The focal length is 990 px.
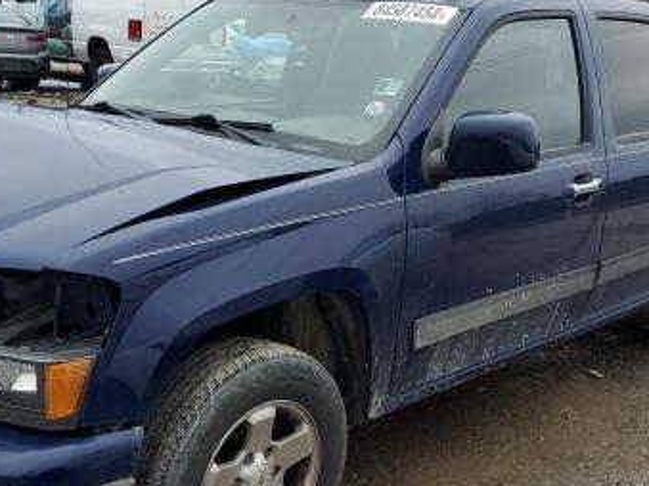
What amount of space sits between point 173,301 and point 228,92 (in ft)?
4.69

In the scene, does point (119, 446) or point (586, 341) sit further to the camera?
point (586, 341)

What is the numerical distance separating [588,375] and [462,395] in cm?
86

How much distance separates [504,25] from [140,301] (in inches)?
78.9

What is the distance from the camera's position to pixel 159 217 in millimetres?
2597

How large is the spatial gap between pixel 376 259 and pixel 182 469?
926mm

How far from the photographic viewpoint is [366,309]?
314 cm

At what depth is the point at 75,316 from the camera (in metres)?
2.52

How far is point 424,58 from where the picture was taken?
11.6ft

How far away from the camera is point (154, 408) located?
8.52 feet

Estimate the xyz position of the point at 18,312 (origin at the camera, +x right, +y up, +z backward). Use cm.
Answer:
(-80, -18, -254)

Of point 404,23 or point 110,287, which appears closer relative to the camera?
point 110,287

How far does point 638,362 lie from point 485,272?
233cm

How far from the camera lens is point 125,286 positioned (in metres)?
2.44

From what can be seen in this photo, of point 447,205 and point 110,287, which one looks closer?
point 110,287

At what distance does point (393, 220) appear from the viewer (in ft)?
10.4

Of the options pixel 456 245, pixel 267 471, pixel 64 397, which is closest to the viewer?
pixel 64 397

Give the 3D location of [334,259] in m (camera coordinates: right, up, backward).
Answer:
(0.03, -0.05, -2.96)

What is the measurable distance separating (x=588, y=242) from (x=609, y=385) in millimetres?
1308

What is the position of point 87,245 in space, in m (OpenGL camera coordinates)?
(-0.59, -0.01, -2.43)

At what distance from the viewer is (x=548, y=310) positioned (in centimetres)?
408

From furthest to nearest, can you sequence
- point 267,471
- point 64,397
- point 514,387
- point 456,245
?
point 514,387, point 456,245, point 267,471, point 64,397

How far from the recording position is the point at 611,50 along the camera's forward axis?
14.8 ft
